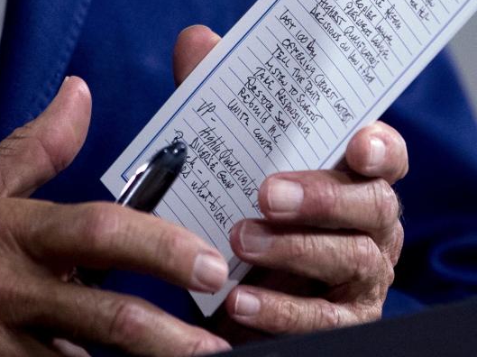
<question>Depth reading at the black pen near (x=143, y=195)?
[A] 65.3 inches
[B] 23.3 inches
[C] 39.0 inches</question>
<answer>[B]</answer>
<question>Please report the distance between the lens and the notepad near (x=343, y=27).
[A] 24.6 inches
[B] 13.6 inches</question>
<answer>[A]</answer>
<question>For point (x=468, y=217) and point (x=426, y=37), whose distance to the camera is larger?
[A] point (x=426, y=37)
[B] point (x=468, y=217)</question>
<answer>[B]</answer>
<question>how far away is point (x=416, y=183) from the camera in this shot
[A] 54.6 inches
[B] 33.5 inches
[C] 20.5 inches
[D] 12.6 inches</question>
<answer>[B]</answer>
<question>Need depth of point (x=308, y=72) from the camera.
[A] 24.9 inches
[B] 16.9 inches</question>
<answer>[A]</answer>
